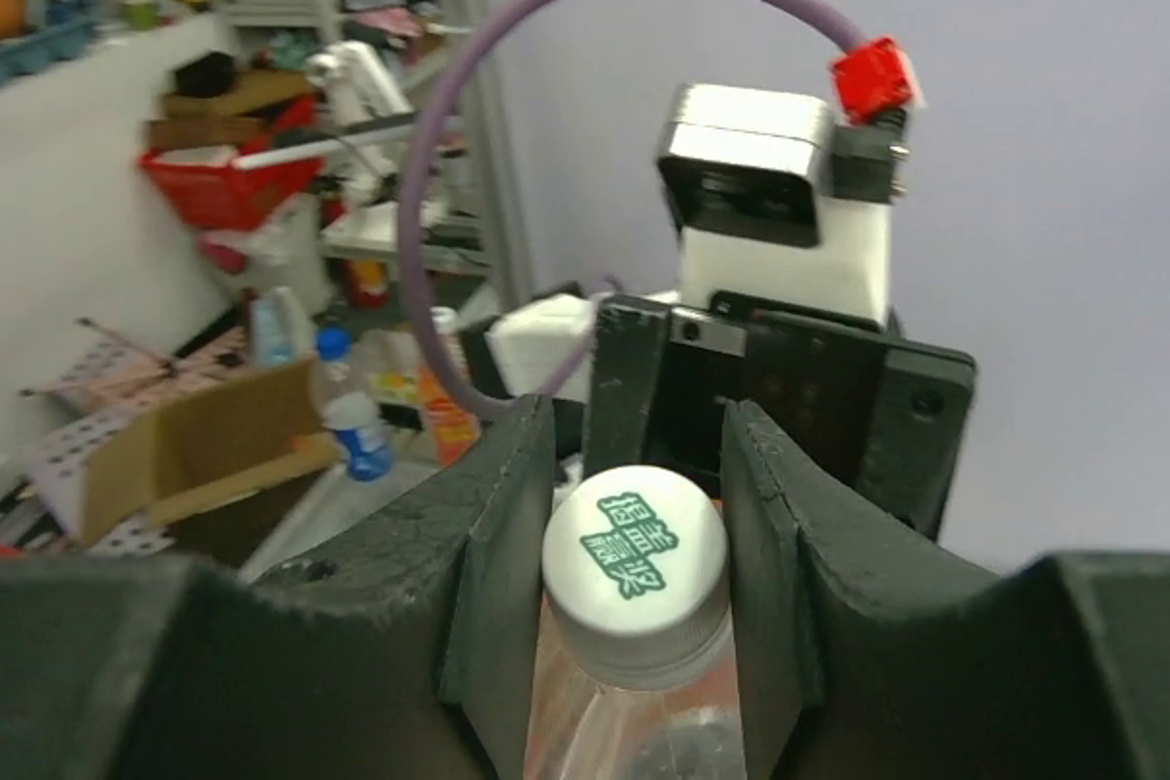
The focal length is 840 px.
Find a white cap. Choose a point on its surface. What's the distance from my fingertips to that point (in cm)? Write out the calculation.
Where the fingertips would meet: at (637, 418), depth ≈ 14.9 cm
White cap: at (634, 547), depth ≈ 13.0 cm
Ahead = object depth - fingertip depth = 13.0 - 14.9 = -1.9 cm
Right of the fingertips ≈ 0.0 cm
Down from the fingertips ≈ 1.8 cm
Distance = sqrt(ahead^2 + right^2 + down^2) = sqrt((-1.9)^2 + 0.0^2 + 1.8^2) = 2.6 cm
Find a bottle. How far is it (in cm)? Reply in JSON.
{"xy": [338, 392], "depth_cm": 86.0}
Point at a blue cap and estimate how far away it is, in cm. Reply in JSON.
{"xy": [333, 336], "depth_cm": 83.1}
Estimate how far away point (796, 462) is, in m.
0.112
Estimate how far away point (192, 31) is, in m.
2.481
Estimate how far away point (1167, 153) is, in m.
0.552
